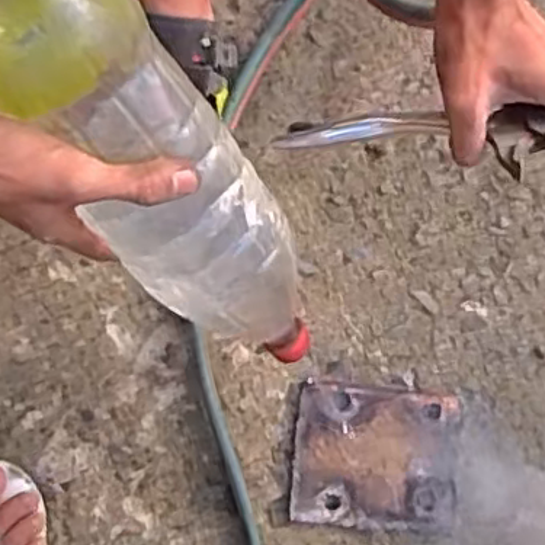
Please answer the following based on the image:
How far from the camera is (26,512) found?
67.7cm

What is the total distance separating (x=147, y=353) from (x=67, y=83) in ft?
1.17

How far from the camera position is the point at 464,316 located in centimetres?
74.0

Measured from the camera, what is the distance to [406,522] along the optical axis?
70.1 cm

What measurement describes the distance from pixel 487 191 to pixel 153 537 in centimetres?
43.0

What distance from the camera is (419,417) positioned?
28.24 inches

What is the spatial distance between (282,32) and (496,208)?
0.25 meters

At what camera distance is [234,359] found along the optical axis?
2.371 feet

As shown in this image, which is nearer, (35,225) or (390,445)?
(35,225)

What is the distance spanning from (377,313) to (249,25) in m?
0.29

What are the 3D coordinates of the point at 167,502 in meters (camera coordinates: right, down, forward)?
(-0.089, 0.195, 0.700)

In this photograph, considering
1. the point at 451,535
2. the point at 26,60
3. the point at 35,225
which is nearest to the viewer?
the point at 26,60

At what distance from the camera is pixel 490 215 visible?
0.76m

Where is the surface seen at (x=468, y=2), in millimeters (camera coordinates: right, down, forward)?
(112, -153, 473)

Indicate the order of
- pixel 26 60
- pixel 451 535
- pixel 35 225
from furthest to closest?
1. pixel 451 535
2. pixel 35 225
3. pixel 26 60

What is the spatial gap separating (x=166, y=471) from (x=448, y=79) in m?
0.41

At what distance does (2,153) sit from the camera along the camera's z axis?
404 mm

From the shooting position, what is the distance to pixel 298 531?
2.306 feet

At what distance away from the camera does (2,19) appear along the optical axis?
38.7 centimetres

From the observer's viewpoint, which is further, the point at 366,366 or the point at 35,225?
the point at 366,366

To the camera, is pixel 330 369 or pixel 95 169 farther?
pixel 330 369

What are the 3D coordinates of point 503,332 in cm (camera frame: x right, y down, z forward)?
(21.1, 5.4, 73.6)

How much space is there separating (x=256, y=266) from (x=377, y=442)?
0.927 feet
